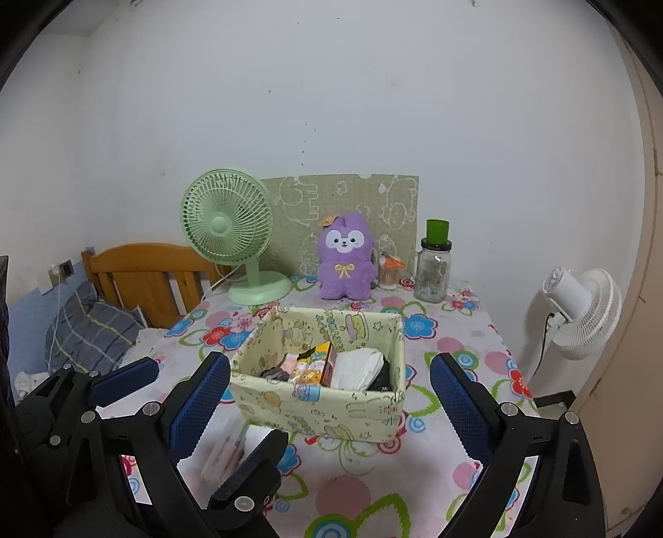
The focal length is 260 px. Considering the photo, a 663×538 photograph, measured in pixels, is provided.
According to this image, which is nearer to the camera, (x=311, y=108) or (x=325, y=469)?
(x=325, y=469)

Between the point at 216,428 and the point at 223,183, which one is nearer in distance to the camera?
the point at 216,428

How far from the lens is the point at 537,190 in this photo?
52.4 cm

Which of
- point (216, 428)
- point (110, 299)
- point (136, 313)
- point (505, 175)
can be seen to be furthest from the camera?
point (110, 299)

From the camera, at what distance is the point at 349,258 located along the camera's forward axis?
22.97 inches

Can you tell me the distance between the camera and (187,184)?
2.232ft

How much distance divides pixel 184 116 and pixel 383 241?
0.742 metres

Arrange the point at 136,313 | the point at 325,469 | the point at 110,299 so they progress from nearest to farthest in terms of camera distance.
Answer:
the point at 325,469
the point at 136,313
the point at 110,299

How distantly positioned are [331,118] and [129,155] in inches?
30.59

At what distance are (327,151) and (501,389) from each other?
0.644m

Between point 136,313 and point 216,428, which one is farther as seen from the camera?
point 136,313

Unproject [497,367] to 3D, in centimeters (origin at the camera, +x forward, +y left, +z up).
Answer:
(34.9, -28.6, -14.3)

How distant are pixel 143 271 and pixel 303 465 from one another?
0.948 m

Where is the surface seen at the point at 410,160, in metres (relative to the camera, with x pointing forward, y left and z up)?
(0.575, -0.208, 0.314)

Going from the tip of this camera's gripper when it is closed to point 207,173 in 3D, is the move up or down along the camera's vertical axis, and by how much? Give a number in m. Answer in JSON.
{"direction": "up", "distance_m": 0.260}

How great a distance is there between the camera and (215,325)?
520 mm

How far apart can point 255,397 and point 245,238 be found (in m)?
0.338

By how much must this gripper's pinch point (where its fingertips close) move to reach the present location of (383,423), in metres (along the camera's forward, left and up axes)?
(0.109, -0.056, -0.112)

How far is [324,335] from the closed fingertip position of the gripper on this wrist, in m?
0.256

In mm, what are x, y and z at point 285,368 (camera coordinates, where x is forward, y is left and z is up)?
(380, 69, -132)

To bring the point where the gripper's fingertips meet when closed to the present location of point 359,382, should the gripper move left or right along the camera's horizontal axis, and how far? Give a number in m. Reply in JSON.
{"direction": "right", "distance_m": 0.032}

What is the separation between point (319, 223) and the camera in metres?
0.674

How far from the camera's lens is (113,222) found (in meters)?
0.782

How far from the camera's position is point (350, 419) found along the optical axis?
24.2 centimetres

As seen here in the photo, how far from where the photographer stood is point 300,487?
0.700 ft

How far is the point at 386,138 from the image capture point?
22.09 inches

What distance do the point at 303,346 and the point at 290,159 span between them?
0.488m
